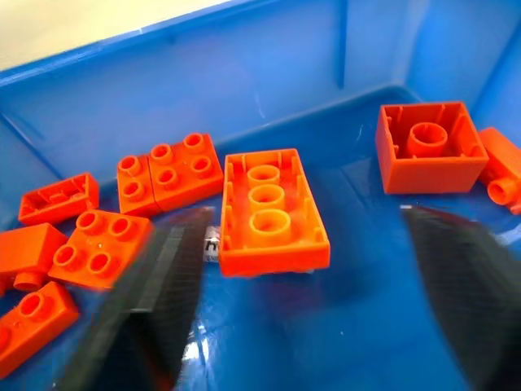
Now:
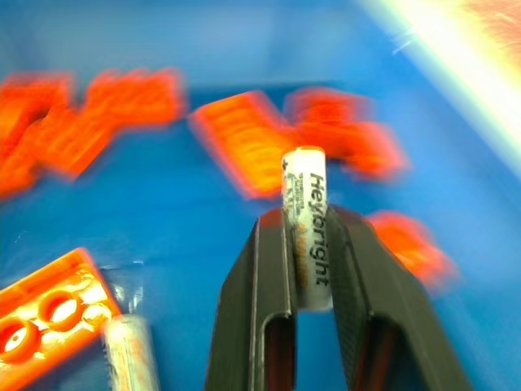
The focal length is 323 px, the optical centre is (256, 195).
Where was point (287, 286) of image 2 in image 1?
on the gripper
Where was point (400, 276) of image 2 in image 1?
on the gripper
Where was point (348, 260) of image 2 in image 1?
on the gripper
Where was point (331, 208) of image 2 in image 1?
on the gripper
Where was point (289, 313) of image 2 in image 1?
on the gripper
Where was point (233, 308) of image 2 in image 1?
on the gripper
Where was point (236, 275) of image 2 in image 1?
on the gripper
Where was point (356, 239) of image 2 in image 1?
on the gripper
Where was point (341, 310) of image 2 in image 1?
on the gripper
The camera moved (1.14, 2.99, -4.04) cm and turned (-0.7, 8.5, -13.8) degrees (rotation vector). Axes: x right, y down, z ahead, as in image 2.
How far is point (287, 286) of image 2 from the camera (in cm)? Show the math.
In image 1: it moves with the camera, so can't triangulate
Estimated depth: about 6.2 cm
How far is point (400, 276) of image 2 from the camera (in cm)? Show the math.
In image 1: it moves with the camera, so can't triangulate
Estimated depth: about 6.4 cm
